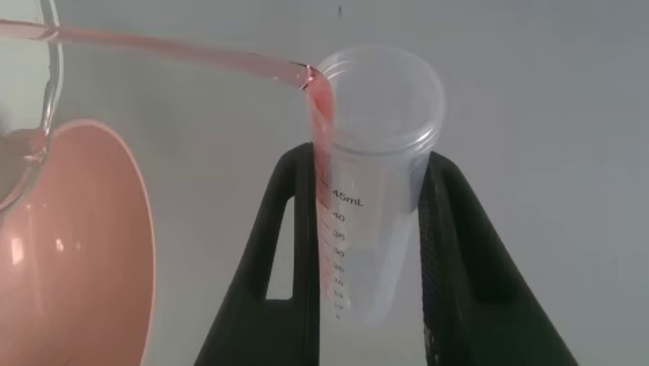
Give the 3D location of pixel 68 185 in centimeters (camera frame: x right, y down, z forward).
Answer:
(-13.6, 0.1, 23.3)

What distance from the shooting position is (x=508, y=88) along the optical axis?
12.06 inches

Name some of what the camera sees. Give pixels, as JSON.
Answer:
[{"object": "tube", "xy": [371, 178]}]

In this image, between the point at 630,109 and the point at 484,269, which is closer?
the point at 484,269

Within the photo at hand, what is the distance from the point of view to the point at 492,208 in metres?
0.33

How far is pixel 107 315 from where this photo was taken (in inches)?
10.07

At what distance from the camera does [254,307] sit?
79mm

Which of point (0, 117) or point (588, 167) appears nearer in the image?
point (0, 117)

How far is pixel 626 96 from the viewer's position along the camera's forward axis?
1.032ft

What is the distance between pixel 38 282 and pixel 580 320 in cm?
39.2

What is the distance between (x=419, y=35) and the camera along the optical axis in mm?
293

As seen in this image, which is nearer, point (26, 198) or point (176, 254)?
point (26, 198)

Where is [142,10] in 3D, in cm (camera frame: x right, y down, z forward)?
(-11.5, -10.9, 27.8)

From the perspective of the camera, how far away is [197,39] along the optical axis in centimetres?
28.5

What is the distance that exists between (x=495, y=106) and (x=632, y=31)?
10.8 centimetres

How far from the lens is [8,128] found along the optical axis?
25.1cm

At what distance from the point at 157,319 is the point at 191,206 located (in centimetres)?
9.5

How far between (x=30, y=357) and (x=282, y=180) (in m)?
0.20
